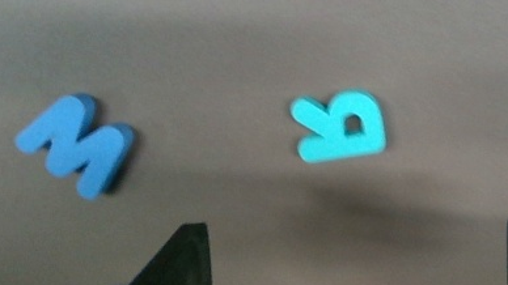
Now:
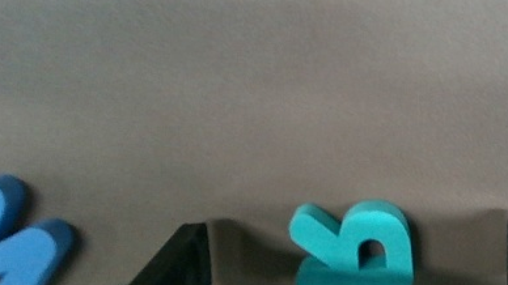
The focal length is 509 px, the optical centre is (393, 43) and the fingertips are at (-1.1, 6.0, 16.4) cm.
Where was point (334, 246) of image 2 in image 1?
[326, 122]
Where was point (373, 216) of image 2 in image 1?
[352, 97]
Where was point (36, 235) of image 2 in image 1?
[109, 132]
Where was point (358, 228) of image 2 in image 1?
[342, 106]
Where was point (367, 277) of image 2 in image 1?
[351, 144]
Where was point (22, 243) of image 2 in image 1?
[100, 139]
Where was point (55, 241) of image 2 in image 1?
[123, 136]
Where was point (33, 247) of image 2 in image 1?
[107, 142]
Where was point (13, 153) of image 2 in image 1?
[83, 75]
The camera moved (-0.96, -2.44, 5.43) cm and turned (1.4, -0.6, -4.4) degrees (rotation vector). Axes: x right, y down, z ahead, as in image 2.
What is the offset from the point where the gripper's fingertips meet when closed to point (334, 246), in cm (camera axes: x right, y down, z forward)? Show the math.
In image 1: (326, 122)
Lens distortion: small
With the camera's turn undone = (326, 122) rotated by (-1.4, 0.6, 4.4) degrees = (325, 129)
Disparity in y = 129 - 246 = -117 px
Pixels from centre = 129 - 43 = 86 px
Depth = (focal length * move down - pixels from centre * move ahead) / disparity = (509 * (-2.44) - 86 * 5.43) / (-117) = (-1241.96 - 466.98) / (-117) = -1708.94 / (-117) = 14.6 cm
Right of the camera = (x - centre x) * depth / focal length = (334 - 393) * 14.6 / 509 = -1.7 cm
Down from the camera = (y - centre y) * depth / focal length = (246 - 43) * 14.6 / 509 = 5.8 cm
Offset = (right, down, depth) - fingertips = (-1.7, 5.8, 14.6) - (-1.1, 6.0, 16.4) = (-0.6, -0.2, -1.8) cm
Between the fingers? yes
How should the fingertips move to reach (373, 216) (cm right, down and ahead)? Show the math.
In image 1: (352, 97)
Lens distortion: small
With the camera's turn undone = (352, 97) rotated by (-1.4, 0.6, 4.4) degrees = (353, 106)
Disparity in y = 106 - 216 = -110 px
Pixels from centre = 106 - 43 = 63 px
Depth = (focal length * move down - pixels from centre * move ahead) / disparity = (509 * (-2.44) - 63 * 5.43) / (-110) = (-1241.96 - 342.09) / (-110) = -1584.05 / (-110) = 14.4 cm
Right of the camera = (x - centre x) * depth / focal length = (373 - 393) * 14.4 / 509 = -0.6 cm
Down from the camera = (y - centre y) * depth / focal length = (216 - 43) * 14.4 / 509 = 4.9 cm
Offset = (right, down, depth) - fingertips = (-0.6, 4.9, 14.4) - (-1.1, 6.0, 16.4) = (0.5, -1.1, -2.0) cm
Between the fingers? maybe
